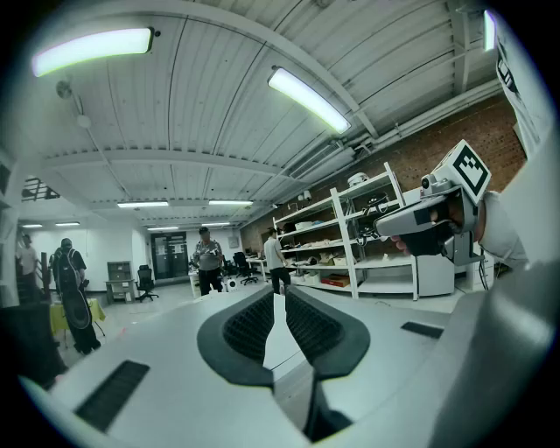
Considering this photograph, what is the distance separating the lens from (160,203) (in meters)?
2.540

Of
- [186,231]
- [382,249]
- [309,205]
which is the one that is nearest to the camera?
[382,249]

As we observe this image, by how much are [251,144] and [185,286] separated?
6242mm

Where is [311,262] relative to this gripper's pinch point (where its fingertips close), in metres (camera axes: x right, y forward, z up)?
(0.820, 3.145, -0.992)

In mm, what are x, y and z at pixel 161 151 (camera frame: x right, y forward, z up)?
(-1962, 1651, 1165)

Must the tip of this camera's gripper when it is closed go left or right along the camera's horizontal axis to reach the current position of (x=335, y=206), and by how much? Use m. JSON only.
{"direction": "right", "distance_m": 1.096}

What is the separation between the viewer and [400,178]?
6.582 feet

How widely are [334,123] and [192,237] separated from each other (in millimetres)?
7491

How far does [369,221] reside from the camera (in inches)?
98.80

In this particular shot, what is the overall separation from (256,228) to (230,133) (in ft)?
16.422

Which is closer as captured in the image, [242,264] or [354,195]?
[354,195]

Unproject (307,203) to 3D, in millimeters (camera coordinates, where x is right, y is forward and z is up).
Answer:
(751, 3379, 458)

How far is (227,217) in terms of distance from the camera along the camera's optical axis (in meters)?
6.454

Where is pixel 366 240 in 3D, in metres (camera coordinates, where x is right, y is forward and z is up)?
(1.467, 1.985, -0.320)

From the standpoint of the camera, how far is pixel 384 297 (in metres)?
1.780

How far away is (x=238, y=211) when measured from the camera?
234.60 inches

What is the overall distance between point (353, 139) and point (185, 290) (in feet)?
23.284

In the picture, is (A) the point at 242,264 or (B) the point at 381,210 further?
(A) the point at 242,264

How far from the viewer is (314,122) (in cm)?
191.1

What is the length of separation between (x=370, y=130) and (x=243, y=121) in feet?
7.360

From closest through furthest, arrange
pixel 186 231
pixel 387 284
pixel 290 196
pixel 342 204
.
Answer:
pixel 387 284
pixel 342 204
pixel 290 196
pixel 186 231

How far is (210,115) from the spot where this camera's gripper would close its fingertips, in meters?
2.239

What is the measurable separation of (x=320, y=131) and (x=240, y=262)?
5.261 metres

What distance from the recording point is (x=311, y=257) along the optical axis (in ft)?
10.792

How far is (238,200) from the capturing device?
378.6 cm

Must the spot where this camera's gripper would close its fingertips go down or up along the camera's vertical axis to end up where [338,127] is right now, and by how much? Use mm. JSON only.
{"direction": "up", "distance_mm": 1390}

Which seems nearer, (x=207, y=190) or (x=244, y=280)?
(x=207, y=190)
